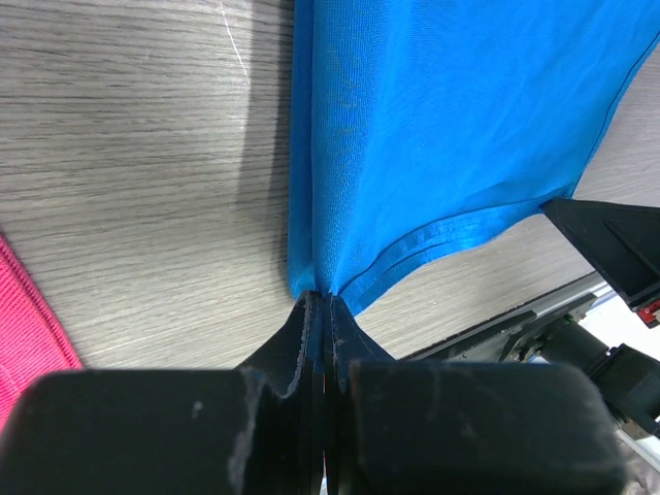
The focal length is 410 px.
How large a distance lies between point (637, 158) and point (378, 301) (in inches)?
11.16

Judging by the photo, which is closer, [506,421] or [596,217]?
[506,421]

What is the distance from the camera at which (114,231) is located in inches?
5.01

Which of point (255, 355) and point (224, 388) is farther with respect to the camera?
point (255, 355)

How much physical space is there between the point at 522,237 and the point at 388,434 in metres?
0.316

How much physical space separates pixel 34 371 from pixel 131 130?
0.289 ft

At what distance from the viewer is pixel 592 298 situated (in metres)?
0.552

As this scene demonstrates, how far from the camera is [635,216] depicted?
0.252m

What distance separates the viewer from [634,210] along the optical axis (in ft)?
0.826

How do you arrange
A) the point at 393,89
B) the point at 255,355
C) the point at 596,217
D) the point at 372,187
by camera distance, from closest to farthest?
the point at 255,355 < the point at 393,89 < the point at 372,187 < the point at 596,217

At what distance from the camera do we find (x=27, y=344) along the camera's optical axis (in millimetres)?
126

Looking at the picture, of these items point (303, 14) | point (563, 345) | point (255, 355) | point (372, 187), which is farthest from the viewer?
point (563, 345)

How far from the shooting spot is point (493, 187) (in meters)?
0.238

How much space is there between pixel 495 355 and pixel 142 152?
0.450 m

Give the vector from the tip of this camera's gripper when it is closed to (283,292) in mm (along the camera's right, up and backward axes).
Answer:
(-19, -2, -42)

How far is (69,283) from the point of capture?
129mm

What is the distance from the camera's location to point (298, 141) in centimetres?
14.2

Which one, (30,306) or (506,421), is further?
(30,306)

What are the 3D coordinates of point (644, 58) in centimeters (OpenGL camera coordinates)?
(18.9, 11.6, -24.2)

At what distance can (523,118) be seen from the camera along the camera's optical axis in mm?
212

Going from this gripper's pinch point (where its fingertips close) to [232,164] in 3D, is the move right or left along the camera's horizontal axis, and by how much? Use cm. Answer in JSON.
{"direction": "left", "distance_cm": 3.0}

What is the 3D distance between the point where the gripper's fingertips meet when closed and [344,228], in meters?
0.028

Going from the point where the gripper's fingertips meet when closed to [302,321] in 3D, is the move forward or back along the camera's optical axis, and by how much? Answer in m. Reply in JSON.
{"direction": "back", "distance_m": 0.040}

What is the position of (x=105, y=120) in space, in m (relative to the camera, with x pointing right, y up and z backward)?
(-0.060, 0.035, -0.107)

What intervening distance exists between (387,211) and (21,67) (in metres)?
0.142

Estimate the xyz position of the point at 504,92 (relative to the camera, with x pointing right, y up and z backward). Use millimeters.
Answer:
(82, 74, -189)

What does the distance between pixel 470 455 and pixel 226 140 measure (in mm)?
121
